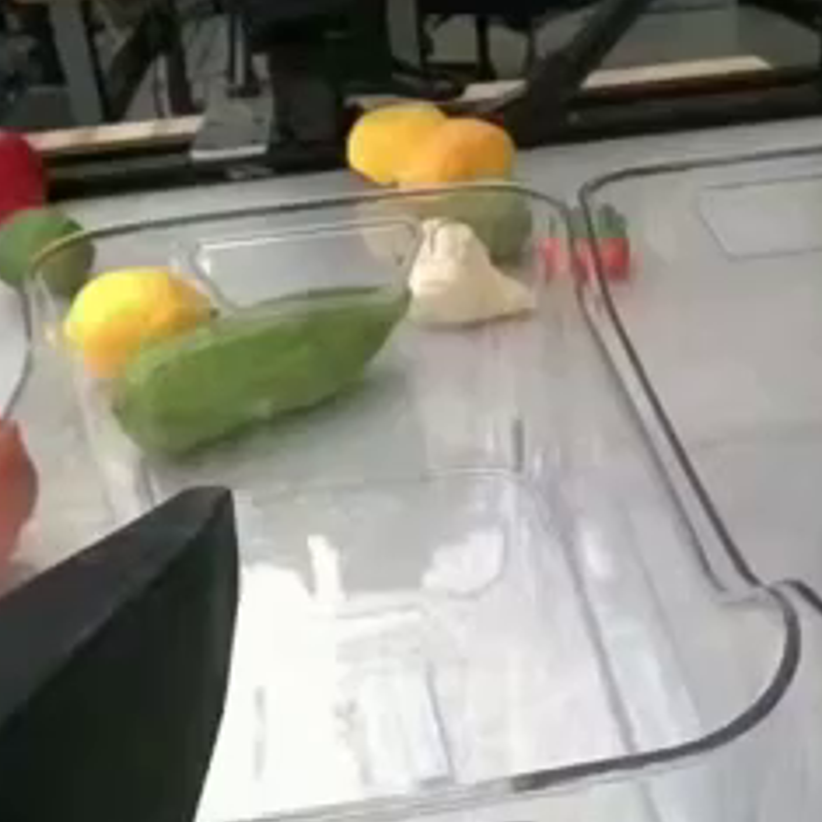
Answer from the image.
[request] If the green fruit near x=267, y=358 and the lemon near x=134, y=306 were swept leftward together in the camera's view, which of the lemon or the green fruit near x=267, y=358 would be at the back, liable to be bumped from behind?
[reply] the green fruit
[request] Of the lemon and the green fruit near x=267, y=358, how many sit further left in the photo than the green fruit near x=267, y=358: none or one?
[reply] one
